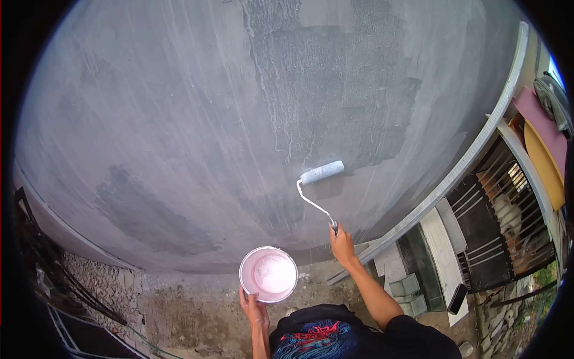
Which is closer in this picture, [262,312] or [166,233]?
[262,312]

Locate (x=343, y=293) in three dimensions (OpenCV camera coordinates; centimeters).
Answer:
(37.0, 87.2, 123.2)

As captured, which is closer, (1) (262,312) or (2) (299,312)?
(1) (262,312)

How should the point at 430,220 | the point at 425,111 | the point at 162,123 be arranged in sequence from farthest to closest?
1. the point at 430,220
2. the point at 425,111
3. the point at 162,123

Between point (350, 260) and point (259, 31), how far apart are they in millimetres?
595

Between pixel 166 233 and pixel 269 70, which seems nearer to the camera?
pixel 269 70

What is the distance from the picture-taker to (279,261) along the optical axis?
63.5cm

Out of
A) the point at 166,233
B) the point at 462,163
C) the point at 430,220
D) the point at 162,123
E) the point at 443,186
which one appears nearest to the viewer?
the point at 162,123

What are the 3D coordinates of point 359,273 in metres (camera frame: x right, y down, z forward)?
(0.180, 0.264, 0.464)

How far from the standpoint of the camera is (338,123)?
14.96 inches

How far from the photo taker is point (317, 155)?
0.45 meters

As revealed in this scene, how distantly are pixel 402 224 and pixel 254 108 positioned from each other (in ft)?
2.39

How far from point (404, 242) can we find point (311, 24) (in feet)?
3.89

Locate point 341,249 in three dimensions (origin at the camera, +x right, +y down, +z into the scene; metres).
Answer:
(0.136, 0.207, 0.528)

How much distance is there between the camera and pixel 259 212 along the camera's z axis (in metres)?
0.62

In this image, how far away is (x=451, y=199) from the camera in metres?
0.74

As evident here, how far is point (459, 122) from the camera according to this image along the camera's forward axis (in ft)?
1.32

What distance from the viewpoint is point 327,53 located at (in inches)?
9.95

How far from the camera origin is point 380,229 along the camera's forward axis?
1024mm

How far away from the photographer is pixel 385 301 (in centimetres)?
36.6

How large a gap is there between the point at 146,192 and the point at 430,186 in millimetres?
1141

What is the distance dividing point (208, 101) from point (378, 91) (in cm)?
33.5

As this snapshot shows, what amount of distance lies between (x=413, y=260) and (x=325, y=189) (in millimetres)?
808
